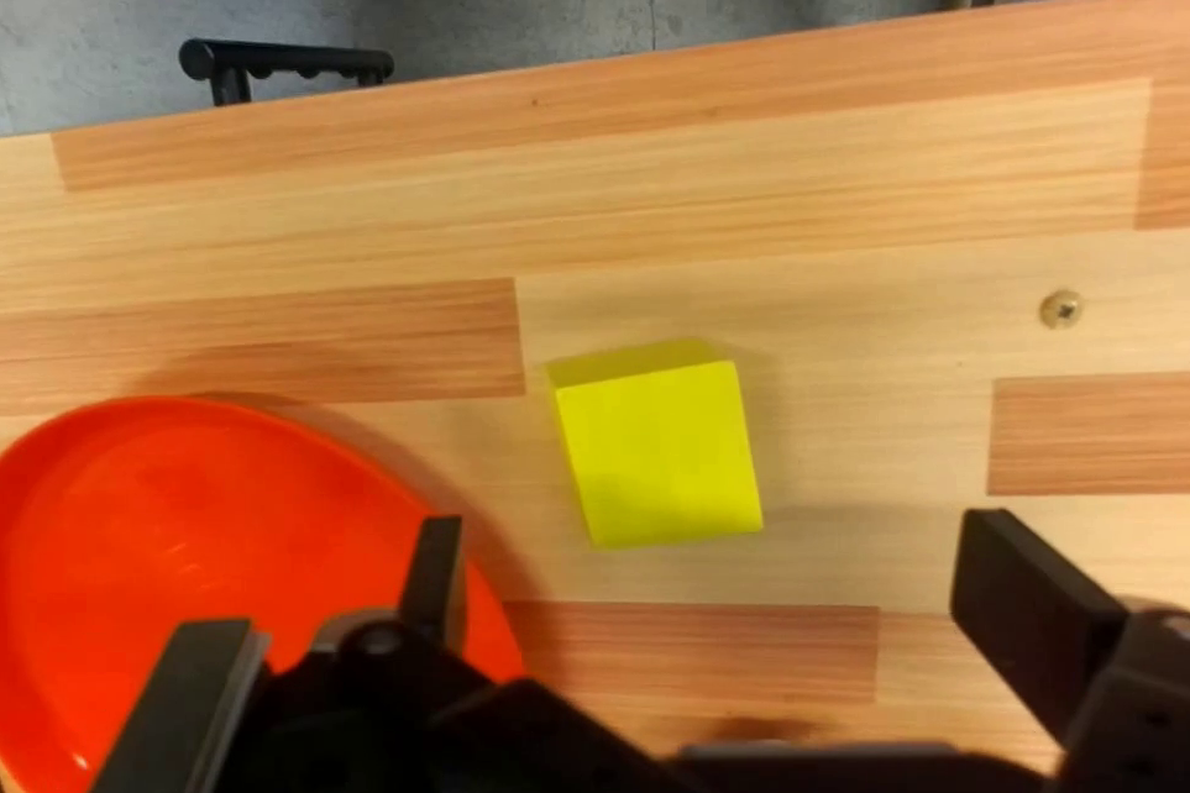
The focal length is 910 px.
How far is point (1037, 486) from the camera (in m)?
0.211
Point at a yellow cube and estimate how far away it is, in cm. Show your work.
Position in the image: (660, 453)
Edge pixels: (638, 346), (671, 542)
Span in the image = √((671 − 638)² + (542 − 346)²) = 199 px
Physical span ≈ 4.5 cm
Depth = focal length × physical span / span in the image = 910 × 4.5 / 199 = 20.6 cm
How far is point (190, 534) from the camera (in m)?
0.267
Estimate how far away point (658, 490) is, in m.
0.202
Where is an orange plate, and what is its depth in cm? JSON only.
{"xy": [141, 532], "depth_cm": 27.0}
